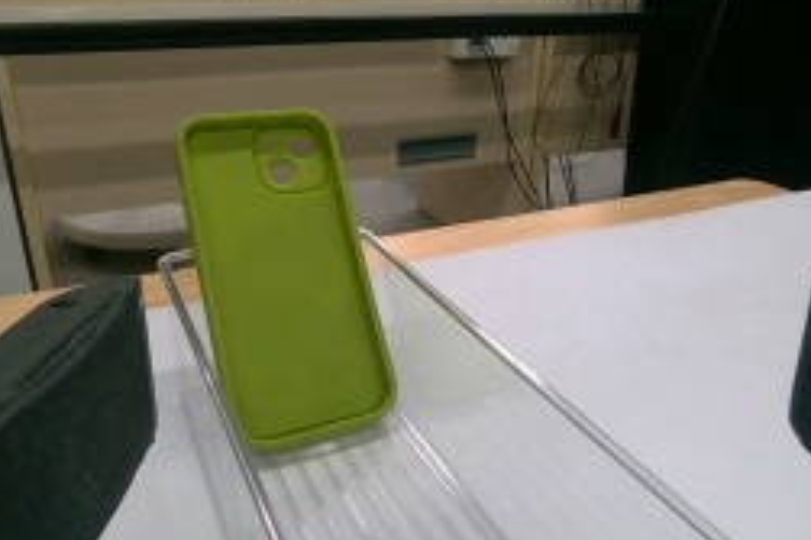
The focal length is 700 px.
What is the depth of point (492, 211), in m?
2.015
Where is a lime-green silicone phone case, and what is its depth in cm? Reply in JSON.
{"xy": [302, 354], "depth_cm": 31.5}
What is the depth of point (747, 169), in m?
1.611
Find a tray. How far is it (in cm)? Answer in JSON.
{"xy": [466, 528], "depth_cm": 26.2}
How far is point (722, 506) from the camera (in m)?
0.278
